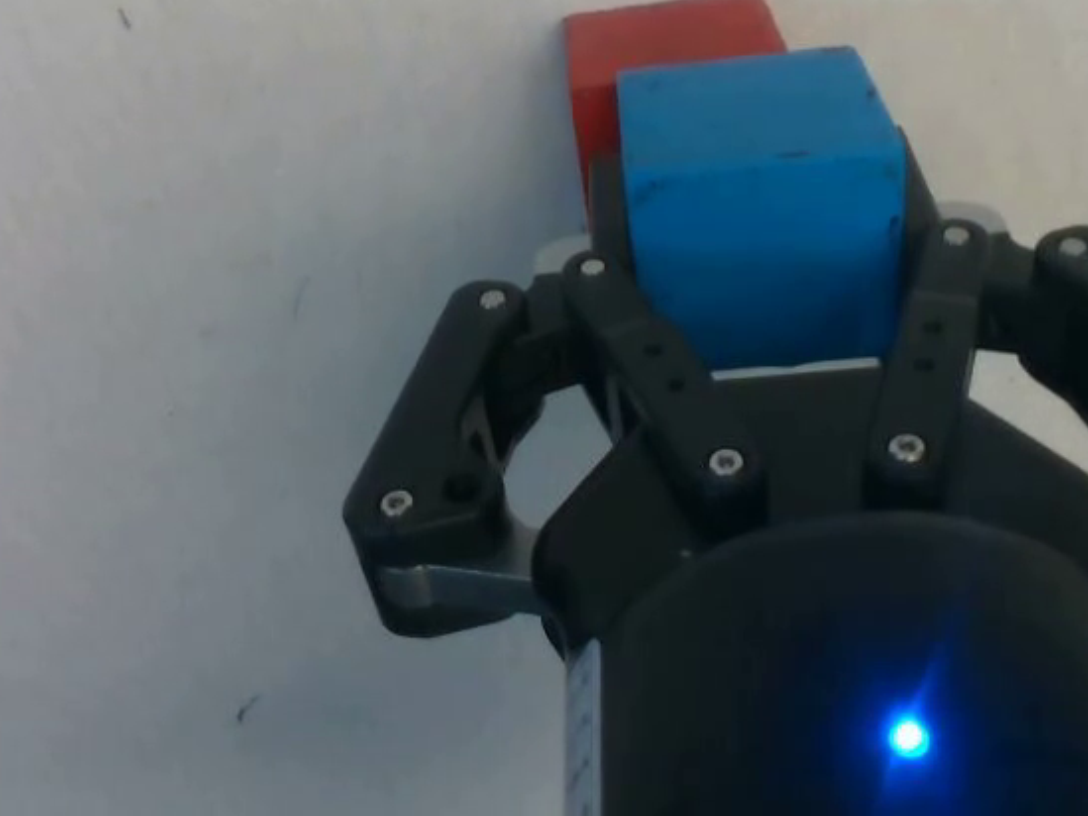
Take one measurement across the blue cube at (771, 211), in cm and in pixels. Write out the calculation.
Actual size ≈ 4.4 cm
Opposite edges: (629, 227), (907, 196)
Size in the image = √((907 - 629)² + (227 - 196)²) = 280 px
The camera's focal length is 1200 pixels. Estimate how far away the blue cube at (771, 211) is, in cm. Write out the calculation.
Distance from the camera = focal length · actual size / size in the image = 1200 · 4.4 / 280 = 18.9 cm
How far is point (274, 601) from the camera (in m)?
0.401
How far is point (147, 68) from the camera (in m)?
0.299
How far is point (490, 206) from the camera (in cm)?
32.4
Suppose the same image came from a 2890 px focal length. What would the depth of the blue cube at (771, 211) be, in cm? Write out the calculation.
Distance from the camera = focal length · actual size / size in the image = 2890 · 4.4 / 280 = 45.4 cm
